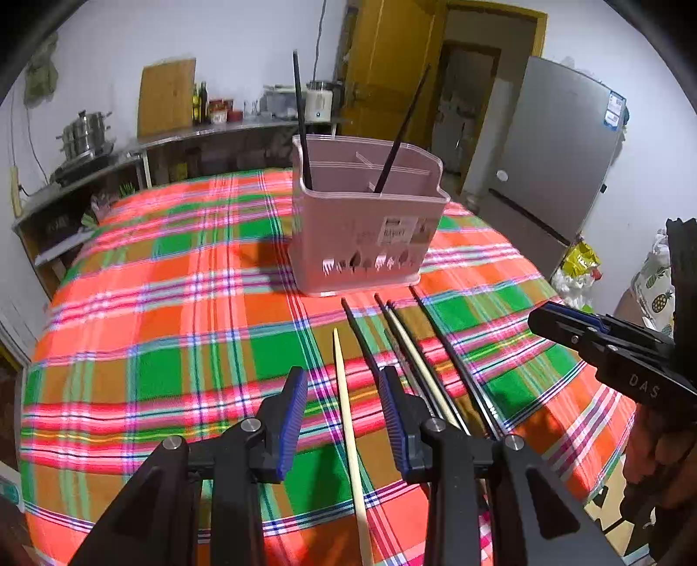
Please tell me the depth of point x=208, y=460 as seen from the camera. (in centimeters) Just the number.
6.0
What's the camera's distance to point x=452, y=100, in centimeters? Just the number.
272.3
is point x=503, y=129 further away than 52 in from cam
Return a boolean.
True
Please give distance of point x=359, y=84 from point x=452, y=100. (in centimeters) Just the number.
258.7
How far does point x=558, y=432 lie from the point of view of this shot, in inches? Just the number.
7.1
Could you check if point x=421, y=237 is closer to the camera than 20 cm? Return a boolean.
False
